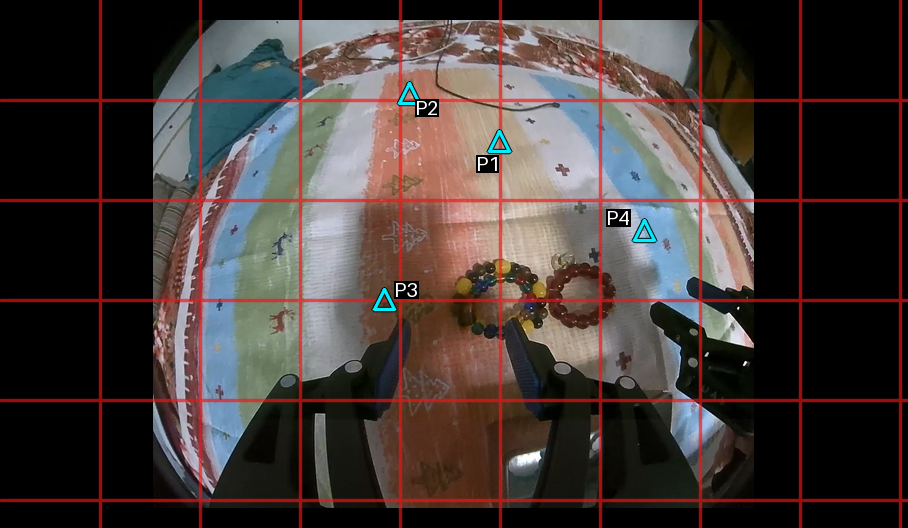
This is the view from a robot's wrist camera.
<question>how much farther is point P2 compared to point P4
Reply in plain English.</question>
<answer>Relative to point P4, point P2 is further back by 87 millimeters.</answer>
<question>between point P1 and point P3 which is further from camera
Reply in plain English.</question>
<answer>Between point P3 and point P1, the one that lies farther from the camera is point P1.</answer>
